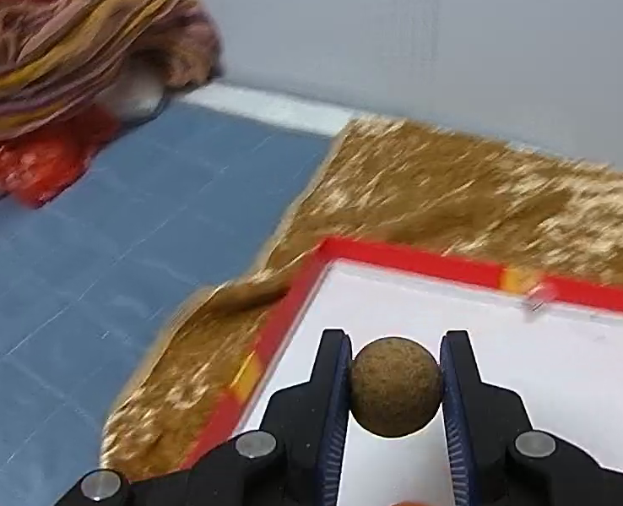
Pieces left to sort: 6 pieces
The spot at pixel (91, 84): more than 600 millimeters from the lens or not? Return JSON. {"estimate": false}
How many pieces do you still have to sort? 6 pieces
Depth check: is the white tray at (613, 383) in front of the round brown fruit at (395, 384) from the camera's point of view? Return JSON. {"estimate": false}
Give the depth of the spot at pixel (29, 85) relative to the camera. (Unit: millimeters) Return JSON. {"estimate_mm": 438}
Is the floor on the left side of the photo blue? Yes, the floor there is blue.
Tell me how far into the scene the spot at pixel (59, 271) sits, measured from the camera. (Unit: millimeters) Return JSON. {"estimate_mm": 392}
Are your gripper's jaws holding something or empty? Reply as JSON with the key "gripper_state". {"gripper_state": "holding something"}
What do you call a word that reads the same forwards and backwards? A word that reads the same in both directions is called a palindrome.
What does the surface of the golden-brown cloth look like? It looks shiny and crinkled, with pale highlights across it.
